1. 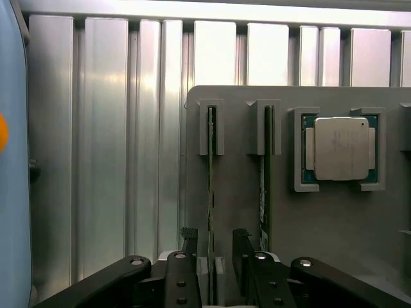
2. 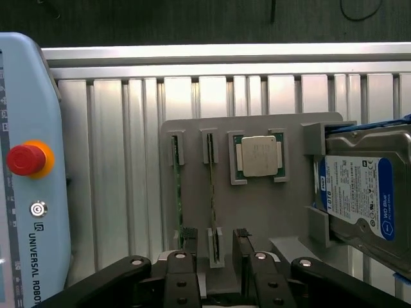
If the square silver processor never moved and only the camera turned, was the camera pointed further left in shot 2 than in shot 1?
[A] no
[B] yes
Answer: [A] no
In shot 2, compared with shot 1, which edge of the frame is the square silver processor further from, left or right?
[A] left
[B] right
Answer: [B] right
